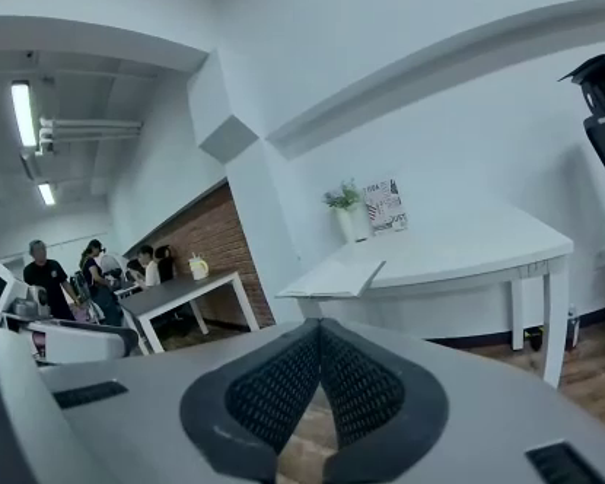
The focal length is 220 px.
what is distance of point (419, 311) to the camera 110.9cm.
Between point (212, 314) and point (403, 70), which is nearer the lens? Point (403, 70).
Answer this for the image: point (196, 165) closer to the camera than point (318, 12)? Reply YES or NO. NO.
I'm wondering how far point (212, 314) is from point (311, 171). 223.8cm.
